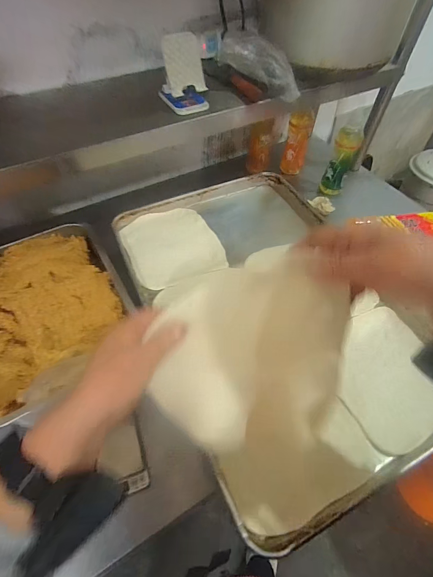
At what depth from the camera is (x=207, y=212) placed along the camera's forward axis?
67.5 centimetres

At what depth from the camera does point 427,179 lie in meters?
1.412

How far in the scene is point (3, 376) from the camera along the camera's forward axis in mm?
472

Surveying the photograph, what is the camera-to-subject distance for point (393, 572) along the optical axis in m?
0.962

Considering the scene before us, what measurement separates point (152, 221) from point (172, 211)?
0.163 feet

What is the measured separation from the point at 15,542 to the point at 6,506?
0.082 ft

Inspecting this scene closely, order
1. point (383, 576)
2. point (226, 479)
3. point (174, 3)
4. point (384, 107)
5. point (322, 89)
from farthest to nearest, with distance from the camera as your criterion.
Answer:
1. point (383, 576)
2. point (384, 107)
3. point (322, 89)
4. point (174, 3)
5. point (226, 479)

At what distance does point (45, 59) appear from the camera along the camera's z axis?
641 mm

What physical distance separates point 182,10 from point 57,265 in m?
0.649

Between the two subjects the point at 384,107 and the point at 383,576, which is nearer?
the point at 384,107

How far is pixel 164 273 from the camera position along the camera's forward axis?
577 mm

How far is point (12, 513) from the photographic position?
0.228m

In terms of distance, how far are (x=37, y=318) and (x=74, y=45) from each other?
583 mm

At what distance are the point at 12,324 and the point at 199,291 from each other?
15.46 inches

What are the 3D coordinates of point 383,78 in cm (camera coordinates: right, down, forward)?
(43.6, -54.7, 79.6)

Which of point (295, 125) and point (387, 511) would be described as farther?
point (387, 511)

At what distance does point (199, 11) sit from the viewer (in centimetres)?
70.2

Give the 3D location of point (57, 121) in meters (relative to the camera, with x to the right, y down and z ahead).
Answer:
(-0.327, -0.345, 0.628)

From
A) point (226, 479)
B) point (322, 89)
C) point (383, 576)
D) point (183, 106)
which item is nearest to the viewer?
point (226, 479)

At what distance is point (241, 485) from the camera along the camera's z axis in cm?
37.8

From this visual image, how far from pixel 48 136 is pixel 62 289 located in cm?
34.1

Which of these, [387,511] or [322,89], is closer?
[322,89]

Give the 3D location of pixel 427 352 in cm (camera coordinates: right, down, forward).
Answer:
(16.4, 5.0, 23.7)
